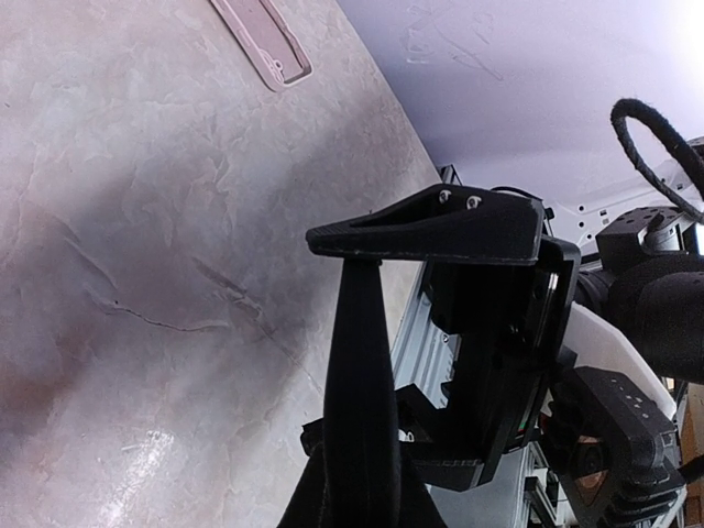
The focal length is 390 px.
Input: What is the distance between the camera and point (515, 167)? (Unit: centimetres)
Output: 63.5 cm.
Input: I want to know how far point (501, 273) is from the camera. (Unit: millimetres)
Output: 155 mm.
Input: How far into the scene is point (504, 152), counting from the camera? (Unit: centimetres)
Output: 62.3 cm.
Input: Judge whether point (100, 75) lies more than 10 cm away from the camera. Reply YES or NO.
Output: YES.
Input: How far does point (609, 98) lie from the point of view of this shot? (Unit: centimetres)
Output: 49.9 cm.
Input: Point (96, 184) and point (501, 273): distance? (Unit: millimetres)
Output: 199 mm.
